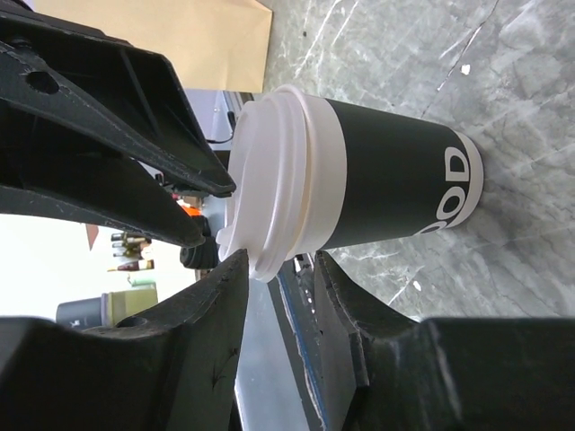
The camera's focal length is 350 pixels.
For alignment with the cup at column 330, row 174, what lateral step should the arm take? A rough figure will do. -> 2 cm right
